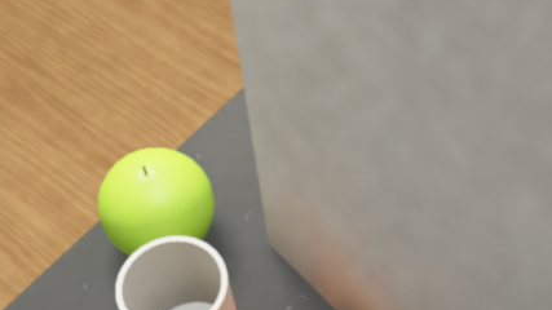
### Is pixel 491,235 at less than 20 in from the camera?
yes

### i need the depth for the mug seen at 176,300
23.2 in

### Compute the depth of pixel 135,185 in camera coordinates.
22.6 in

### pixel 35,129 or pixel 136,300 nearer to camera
pixel 136,300

